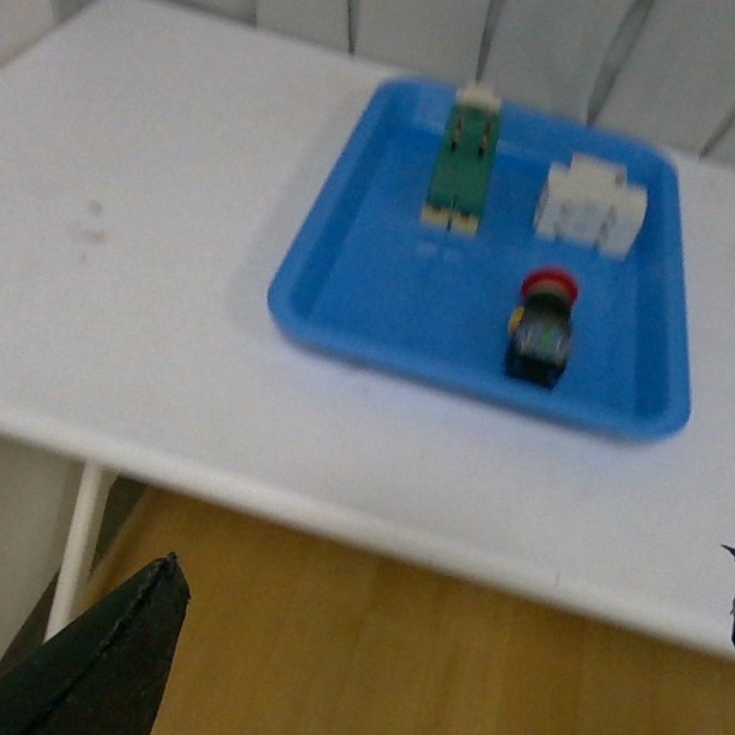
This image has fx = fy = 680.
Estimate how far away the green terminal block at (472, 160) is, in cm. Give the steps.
True size ≈ 4.1 cm
Opposite edges: (440, 151), (491, 166)
Apparent size = √((491 − 440)² + (166 − 151)²) = 53 px
Distance = focal length × true size / apparent size = 680 × 4.1 / 53 = 52.6 cm
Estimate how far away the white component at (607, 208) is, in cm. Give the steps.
True size ≈ 7.7 cm
Opposite edges: (544, 190), (644, 219)
Apparent size = √((644 − 544)² + (219 − 190)²) = 104 px
Distance = focal length × true size / apparent size = 680 × 7.7 / 104 = 50.3 cm
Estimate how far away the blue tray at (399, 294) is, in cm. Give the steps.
True size ≈ 25.9 cm
Opposite edges: (319, 198), (684, 307)
Apparent size = √((684 − 319)² + (307 − 198)²) = 381 px
Distance = focal length × true size / apparent size = 680 × 25.9 / 381 = 46.2 cm
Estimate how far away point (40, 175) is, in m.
0.489
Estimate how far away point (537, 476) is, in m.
0.396
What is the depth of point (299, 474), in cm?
37.2
